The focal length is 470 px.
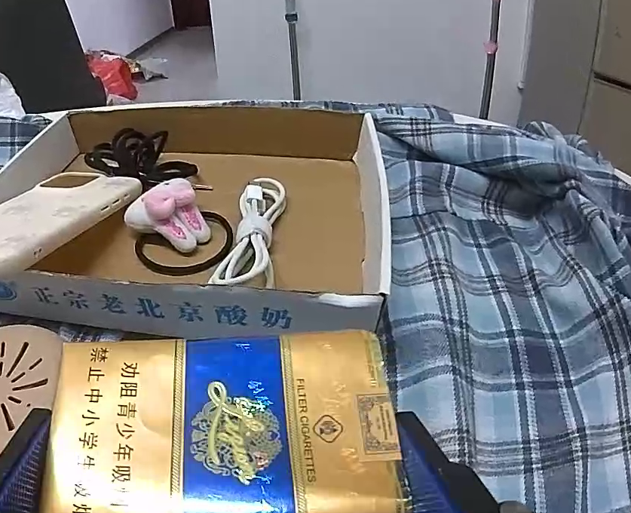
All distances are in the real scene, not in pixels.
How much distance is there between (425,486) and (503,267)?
0.656ft

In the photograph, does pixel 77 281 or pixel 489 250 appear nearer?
pixel 77 281

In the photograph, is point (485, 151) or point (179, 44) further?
point (179, 44)

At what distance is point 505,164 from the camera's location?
0.957 ft

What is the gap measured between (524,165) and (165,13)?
4128 mm

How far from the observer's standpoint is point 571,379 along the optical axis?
0.203m

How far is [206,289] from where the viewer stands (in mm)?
182

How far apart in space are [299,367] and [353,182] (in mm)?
223

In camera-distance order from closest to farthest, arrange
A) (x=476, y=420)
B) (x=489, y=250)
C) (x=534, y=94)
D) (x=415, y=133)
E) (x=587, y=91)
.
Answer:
1. (x=476, y=420)
2. (x=489, y=250)
3. (x=415, y=133)
4. (x=587, y=91)
5. (x=534, y=94)

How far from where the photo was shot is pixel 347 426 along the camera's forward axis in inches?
4.13

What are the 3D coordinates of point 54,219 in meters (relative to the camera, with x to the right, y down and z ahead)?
(-0.136, -0.022, 0.217)

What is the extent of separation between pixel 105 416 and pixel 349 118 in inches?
10.77

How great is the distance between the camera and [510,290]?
0.248 meters

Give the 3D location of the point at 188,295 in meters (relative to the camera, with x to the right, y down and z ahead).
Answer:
(-0.052, 0.016, 0.185)

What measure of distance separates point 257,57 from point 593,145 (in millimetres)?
973

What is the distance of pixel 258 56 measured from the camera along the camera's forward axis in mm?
1321

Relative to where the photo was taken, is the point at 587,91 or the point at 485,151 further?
the point at 587,91

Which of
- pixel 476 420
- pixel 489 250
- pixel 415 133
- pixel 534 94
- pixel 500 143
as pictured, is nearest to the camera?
pixel 476 420

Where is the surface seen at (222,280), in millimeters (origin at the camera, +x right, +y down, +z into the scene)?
(-46, 12, 227)

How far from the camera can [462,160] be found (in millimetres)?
317

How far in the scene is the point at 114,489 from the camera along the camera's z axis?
8.4 cm

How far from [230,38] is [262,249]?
1.271 metres

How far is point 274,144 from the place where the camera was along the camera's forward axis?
1.106ft
